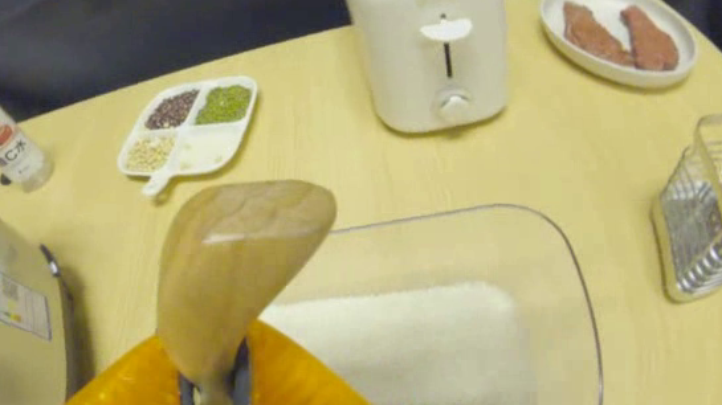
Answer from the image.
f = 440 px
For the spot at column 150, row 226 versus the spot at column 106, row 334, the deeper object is the spot at column 150, row 226.
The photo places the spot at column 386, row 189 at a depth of 373 millimetres.
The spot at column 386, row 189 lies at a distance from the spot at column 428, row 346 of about 157 millimetres.
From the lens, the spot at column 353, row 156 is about 402 millimetres away.
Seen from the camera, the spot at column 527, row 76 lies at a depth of 426 millimetres.
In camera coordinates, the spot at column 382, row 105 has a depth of 385 millimetres.
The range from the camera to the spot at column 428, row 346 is 279 millimetres.
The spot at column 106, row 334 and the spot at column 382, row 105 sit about 339 millimetres from each other.
